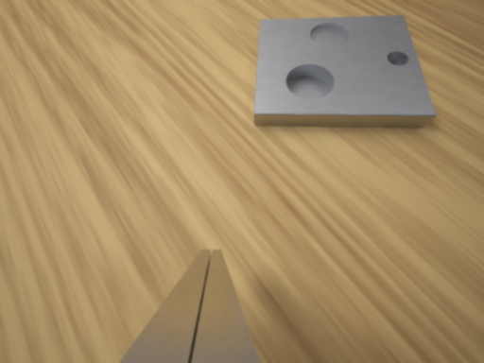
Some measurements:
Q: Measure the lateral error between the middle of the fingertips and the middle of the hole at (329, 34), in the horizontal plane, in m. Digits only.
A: 0.205
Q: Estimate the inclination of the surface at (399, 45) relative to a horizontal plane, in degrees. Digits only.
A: 0
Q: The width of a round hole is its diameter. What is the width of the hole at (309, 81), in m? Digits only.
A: 0.037
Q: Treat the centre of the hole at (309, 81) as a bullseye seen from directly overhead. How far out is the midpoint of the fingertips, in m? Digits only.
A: 0.148
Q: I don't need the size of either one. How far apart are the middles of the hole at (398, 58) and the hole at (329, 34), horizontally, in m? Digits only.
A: 0.059
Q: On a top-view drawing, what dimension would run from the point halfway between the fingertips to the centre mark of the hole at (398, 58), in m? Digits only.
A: 0.204
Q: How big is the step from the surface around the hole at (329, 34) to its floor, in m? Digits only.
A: 0.003
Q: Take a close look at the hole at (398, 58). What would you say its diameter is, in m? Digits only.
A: 0.016
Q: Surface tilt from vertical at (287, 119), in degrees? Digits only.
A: 1
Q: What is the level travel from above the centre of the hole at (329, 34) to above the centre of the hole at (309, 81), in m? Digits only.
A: 0.057
